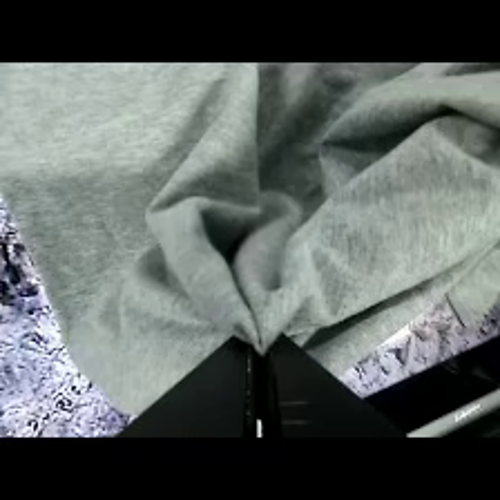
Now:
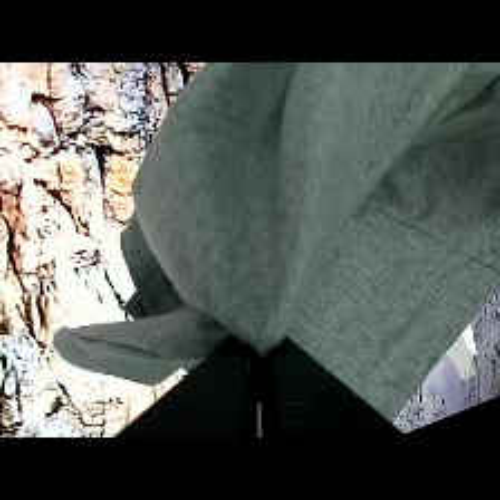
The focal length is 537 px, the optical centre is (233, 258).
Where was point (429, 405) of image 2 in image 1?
[395, 356]
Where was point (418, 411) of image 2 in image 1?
[383, 365]
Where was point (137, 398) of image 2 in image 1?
[53, 382]
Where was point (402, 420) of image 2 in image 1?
[365, 376]
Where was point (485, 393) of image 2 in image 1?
[461, 338]
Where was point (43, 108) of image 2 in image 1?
out of view
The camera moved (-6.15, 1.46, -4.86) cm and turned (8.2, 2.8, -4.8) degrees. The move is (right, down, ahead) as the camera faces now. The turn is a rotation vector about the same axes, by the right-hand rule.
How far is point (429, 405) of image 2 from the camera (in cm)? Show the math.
Same point in image 1: (395, 356)
Lens distortion: small
With the camera's turn undone = (395, 356) rotated by (-8.2, -2.8, 4.8) degrees = (360, 449)
Shift in x = 360 - 429 = -69 px
Pixels from centre = 360 - 233 = 127 px
Depth = (focal length × move right - pixels from centre × move ahead) / shift = (537 × (-6.15) - 127 × (-4.86)) / (-69) = (-3302.55 - (-617.22)) / (-69) = -2685.33 / (-69) = 38.9 cm
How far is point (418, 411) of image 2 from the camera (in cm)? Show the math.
Same point in image 1: (383, 365)
Lens distortion: small
With the camera's turn undone = (383, 365) rotated by (-8.2, -2.8, 4.8) degrees = (348, 458)
Shift in x = 348 - 418 = -70 px
Pixels from centre = 348 - 233 = 115 px
Depth = (focal length × move right - pixels from centre × move ahead) / shift = (537 × (-6.15) - 115 × (-4.86)) / (-70) = (-3302.55 - (-558.9)) / (-70) = -2743.65 / (-70) = 39.2 cm
